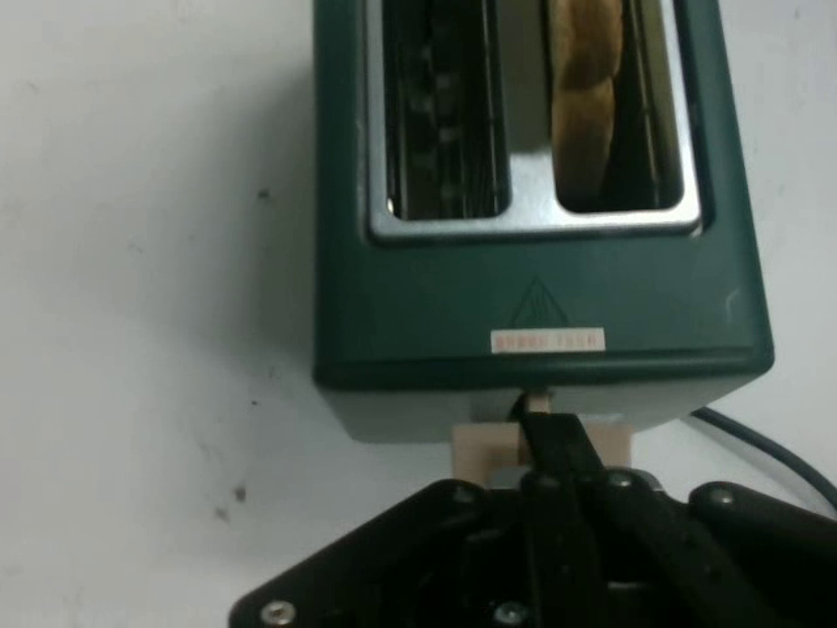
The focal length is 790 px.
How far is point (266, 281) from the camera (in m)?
0.38
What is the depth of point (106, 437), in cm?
36.4
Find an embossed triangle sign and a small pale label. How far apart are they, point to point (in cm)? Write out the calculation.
Embossed triangle sign: pixel (539, 305), depth: about 21.4 cm
Small pale label: pixel (548, 340), depth: about 21.2 cm
Difference across the image: about 1.0 cm
Depth difference = 21.4 - 21.2 = 0.2 cm
Distance = sqrt(difference across the image^2 + depth difference^2) = sqrt(1.0^2 + 0.2^2) = 1.0 cm
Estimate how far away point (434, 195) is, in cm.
31.4
